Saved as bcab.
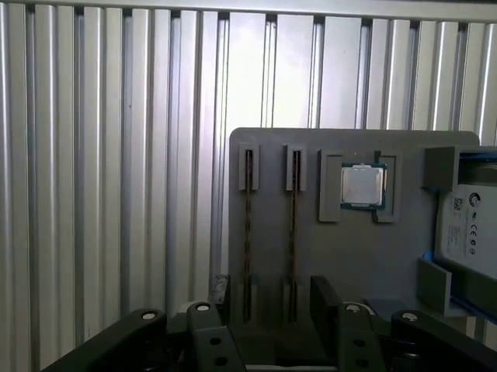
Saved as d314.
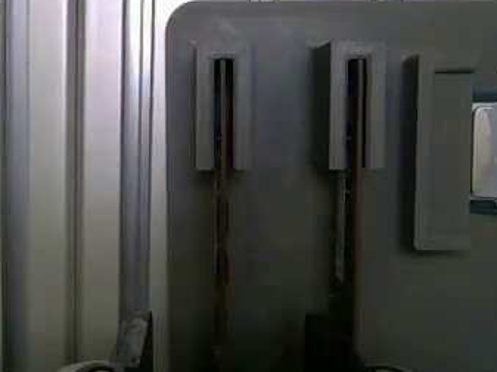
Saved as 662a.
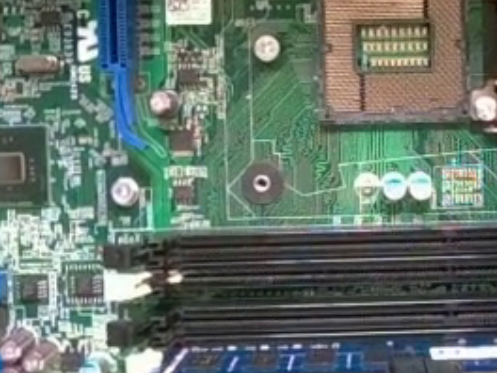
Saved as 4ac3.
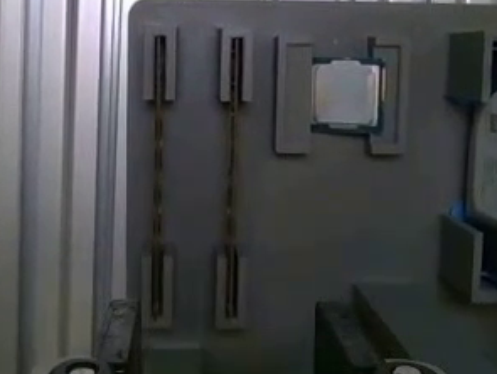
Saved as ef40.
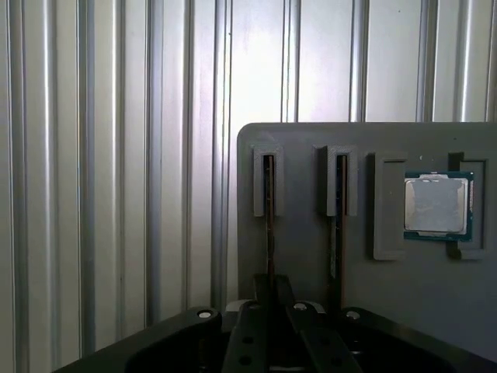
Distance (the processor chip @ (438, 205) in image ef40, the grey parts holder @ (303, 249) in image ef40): 75 mm
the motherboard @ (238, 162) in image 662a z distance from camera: 216 mm
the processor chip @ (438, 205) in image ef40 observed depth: 161 mm
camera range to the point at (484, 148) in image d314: 179 mm
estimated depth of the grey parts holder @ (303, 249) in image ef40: 170 mm
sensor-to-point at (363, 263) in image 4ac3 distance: 351 mm
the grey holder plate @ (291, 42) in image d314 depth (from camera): 174 mm
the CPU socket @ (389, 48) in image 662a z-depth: 206 mm
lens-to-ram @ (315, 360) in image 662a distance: 200 mm
